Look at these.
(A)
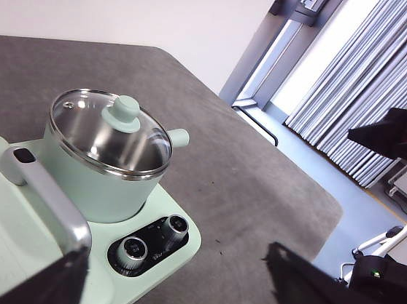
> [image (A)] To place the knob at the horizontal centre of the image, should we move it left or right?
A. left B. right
B
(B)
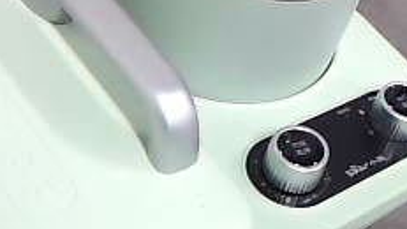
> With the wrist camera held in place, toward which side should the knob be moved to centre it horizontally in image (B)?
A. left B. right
A
